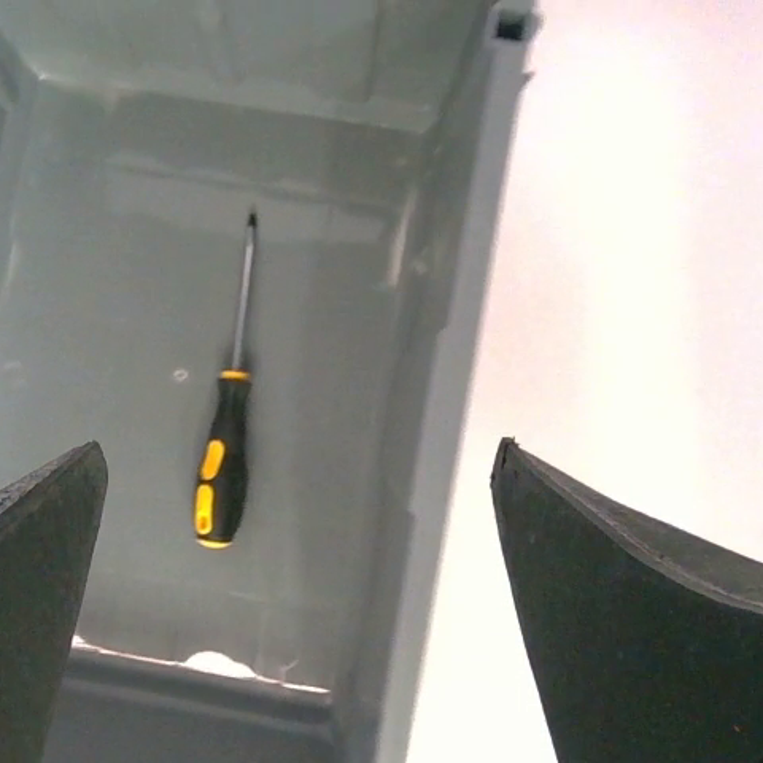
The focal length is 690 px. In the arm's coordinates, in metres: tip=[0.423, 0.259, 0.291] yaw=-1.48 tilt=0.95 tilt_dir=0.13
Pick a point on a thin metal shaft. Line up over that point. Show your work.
Thin metal shaft: at (250, 247)
Spot straight below the gripper: (325, 433)
Error right in the picture ~ -0.046 m
Error up in the picture ~ 0.115 m
Picture right, in the arm's axes = (cos(yaw), sin(yaw)) = (cos(-1.48), sin(-1.48)) = (0.091, -0.996)
Picture up, in the arm's axes = (-sin(yaw), cos(yaw)) = (0.996, 0.091)
Move = error right * picture right + error up * picture up = -0.046 * (0.091, -0.996) + 0.115 * (0.996, 0.091) = (0.110, 0.056) m
New position = tip + move = (0.423, 0.259) + (0.110, 0.056) = (0.533, 0.315) m
Length of the move = sqrt(0.110**2 + 0.056**2) = 0.123 m
Lined up before the move (within 0.02 m)? 0.123 >= 0.02, so no
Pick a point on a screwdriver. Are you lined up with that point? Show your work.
Screwdriver: at (221, 480)
Spot straight below the gripper: (325, 433)
Error right in the picture ~ -0.060 m
Error up in the picture ~ -0.027 m
Picture right, in the arm's axes = (cos(yaw), sin(yaw)) = (cos(-1.48), sin(-1.48)) = (0.091, -0.996)
Picture up, in the arm's axes = (-sin(yaw), cos(yaw)) = (0.996, 0.091)
Move = error right * picture right + error up * picture up = -0.060 * (0.091, -0.996) + (-0.027) * (0.996, 0.091) = (-0.032, 0.057) m
New position = tip + move = (0.423, 0.259) + (-0.032, 0.057) = (0.391, 0.316) m
Length of the move = sqrt((-0.032)**2 + 0.057**2) = 0.065 m
Lined up (within 0.02 m)? 0.065 >= 0.02, so no
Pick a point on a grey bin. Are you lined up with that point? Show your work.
Grey bin: at (34, 150)
Spot straight below the gripper: (325, 433)
Error right in the picture ~ -0.182 m
Error up in the picture ~ 0.177 m
Picture right, in the arm's axes = (cos(yaw), sin(yaw)) = (cos(-1.48), sin(-1.48)) = (0.091, -0.996)
Picture up, in the arm's axes = (-sin(yaw), cos(yaw)) = (0.996, 0.091)
Move = error right * picture right + error up * picture up = -0.182 * (0.091, -0.996) + 0.177 * (0.996, 0.091) = (0.160, 0.197) m
New position = tip + move = (0.423, 0.259) + (0.160, 0.197) = (0.583, 0.456) m
Length of the move = sqrt(0.160**2 + 0.197**2) = 0.254 m
Lined up (within 0.02 m)? 0.254 >= 0.02, so no
